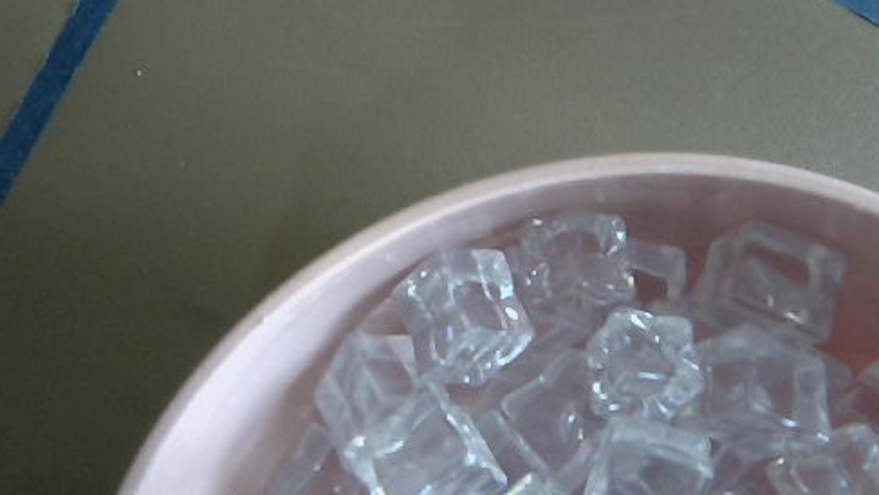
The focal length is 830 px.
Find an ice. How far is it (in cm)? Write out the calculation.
Pixel: (461, 309)
Edges: (413, 334), (517, 298)
Apparent size = sqrt((517 - 413)^2 + (334 - 298)^2) = 110 px
Physical size: about 2.4 cm
Distance = focal length * physical size / apparent size = 830 * 2.4 / 110 = 18.1 cm
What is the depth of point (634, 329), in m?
0.18
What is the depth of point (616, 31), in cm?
23.8
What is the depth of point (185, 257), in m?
0.24
